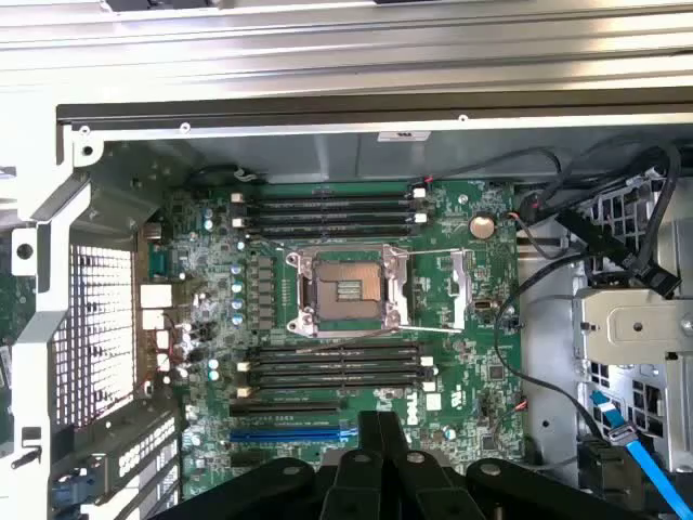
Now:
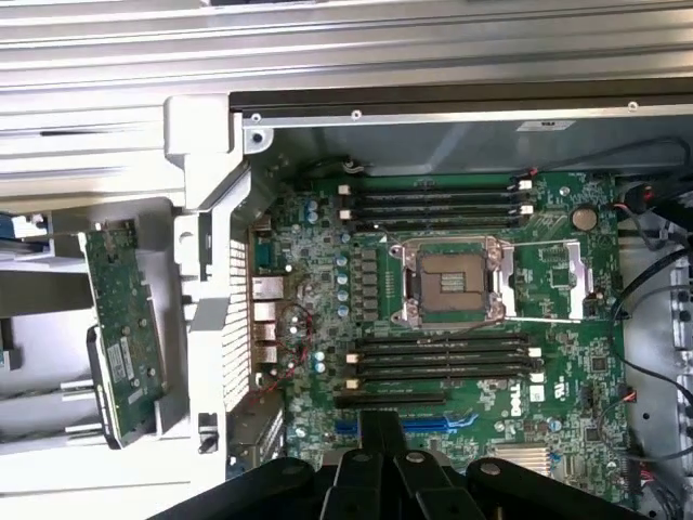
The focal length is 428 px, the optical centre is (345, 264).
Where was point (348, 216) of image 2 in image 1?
[240, 224]
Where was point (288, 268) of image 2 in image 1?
[182, 276]
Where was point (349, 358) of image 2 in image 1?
[240, 366]
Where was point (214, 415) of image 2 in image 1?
[39, 429]
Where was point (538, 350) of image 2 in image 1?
[430, 359]
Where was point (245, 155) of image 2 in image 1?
[76, 168]
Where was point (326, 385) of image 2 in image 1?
[222, 392]
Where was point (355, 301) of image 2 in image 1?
[252, 309]
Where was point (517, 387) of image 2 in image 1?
[413, 395]
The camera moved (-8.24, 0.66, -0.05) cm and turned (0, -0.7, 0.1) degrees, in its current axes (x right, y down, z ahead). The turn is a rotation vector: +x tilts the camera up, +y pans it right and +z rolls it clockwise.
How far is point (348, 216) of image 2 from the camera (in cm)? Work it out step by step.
Same point in image 1: (240, 224)
Lens distortion: small
Without the rotation = (240, 224) rotated by (0, 0.7, -0.1) degrees = (245, 224)
Parallax in x = 245 − 348 = -103 px
Pixels from centre = 245 − 345 = -100 px
Depth = (focal length × move right − pixels from centre × move ahead) / parallax = (428 × (-8.24) − (-100) × (-0.05)) / (-103) = (-3526.72 − 5) / (-103) = -3531.72 / (-103) = 34.3 cm
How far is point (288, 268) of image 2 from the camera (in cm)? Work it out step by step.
Same point in image 1: (182, 276)
Lens distortion: small
Without the rotation = (182, 276) rotated by (0, 0.7, -0.1) degrees = (188, 276)
Parallax in x = 188 − 288 = -100 px
Pixels from centre = 188 − 345 = -157 px
Depth = (focal length × move right − pixels from centre × move ahead) / parallax = (428 × (-8.24) − (-157) × (-0.05)) / (-100) = (-3526.72 − 7.85) / (-100) = -3534.57 / (-100) = 35.3 cm
